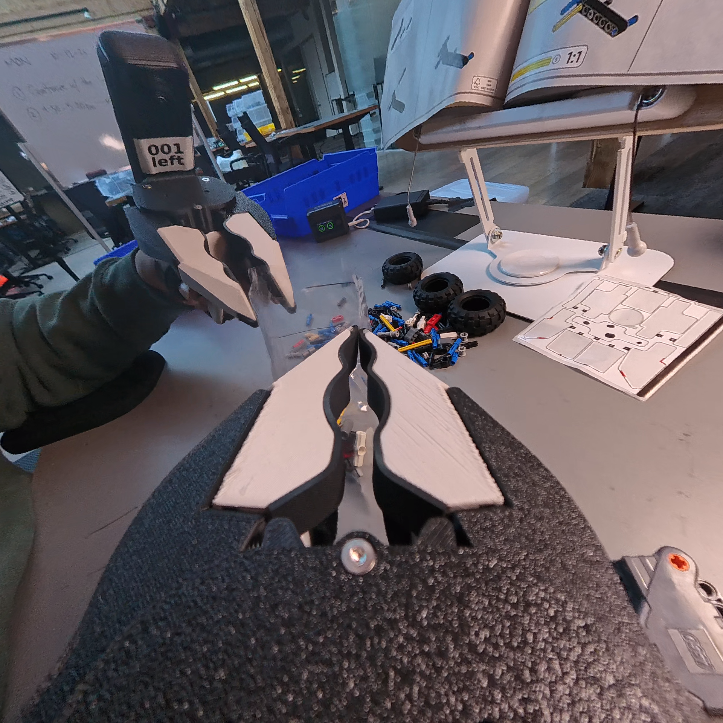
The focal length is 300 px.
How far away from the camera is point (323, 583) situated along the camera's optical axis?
4.8 cm

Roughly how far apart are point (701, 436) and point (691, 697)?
0.142 meters

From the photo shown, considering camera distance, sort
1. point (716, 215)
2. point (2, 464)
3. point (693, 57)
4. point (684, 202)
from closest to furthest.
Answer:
point (693, 57), point (2, 464), point (716, 215), point (684, 202)

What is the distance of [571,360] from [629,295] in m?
0.100

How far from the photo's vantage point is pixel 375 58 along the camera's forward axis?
4526 mm

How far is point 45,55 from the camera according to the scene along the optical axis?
5.199 ft

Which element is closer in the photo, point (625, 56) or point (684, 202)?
point (625, 56)

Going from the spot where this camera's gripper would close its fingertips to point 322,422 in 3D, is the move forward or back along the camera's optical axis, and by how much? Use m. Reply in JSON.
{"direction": "back", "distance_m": 0.069}

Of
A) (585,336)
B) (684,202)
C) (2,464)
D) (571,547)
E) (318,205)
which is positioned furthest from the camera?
(684,202)

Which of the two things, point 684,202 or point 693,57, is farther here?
point 684,202

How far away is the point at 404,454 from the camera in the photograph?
2.95 inches

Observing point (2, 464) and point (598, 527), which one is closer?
point (598, 527)

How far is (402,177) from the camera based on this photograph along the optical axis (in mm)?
3701

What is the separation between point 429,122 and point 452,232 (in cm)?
23.2

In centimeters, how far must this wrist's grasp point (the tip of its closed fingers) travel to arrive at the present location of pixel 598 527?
16.9

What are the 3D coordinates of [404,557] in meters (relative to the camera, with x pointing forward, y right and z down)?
(0.051, 0.007, 0.033)

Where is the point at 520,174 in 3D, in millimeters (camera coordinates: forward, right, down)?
(2679, 1402, -1648)

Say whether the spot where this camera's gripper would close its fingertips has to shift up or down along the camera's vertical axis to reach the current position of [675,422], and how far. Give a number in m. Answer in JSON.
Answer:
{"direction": "down", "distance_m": 0.054}

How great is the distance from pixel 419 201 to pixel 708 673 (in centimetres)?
63.2

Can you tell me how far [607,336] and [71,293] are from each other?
51.1 cm

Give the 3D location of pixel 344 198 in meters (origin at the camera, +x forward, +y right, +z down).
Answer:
(0.719, -0.041, -0.386)

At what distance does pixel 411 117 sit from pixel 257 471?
0.354 metres

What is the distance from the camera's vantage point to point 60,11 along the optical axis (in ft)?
14.586

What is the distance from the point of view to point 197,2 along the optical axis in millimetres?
4635

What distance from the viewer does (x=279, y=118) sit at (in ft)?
15.979

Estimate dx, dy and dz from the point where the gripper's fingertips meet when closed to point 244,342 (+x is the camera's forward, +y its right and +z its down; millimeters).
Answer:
(259, -159, -11)

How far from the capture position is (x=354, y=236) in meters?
0.607
